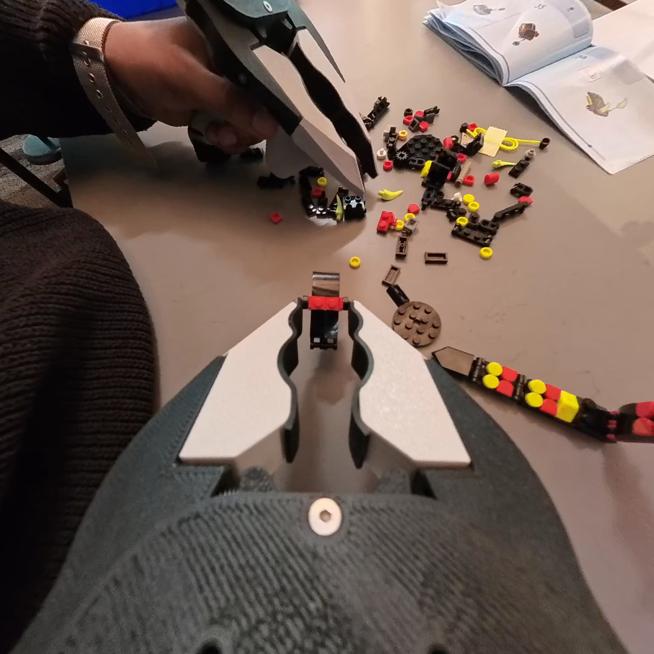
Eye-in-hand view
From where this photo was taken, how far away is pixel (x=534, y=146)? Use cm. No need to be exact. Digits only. 23
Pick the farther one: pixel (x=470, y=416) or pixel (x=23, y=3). pixel (x=23, y=3)
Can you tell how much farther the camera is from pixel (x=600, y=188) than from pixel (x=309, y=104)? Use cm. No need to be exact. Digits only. 4
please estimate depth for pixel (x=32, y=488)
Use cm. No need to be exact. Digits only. 13
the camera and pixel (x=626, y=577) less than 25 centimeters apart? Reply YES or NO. YES
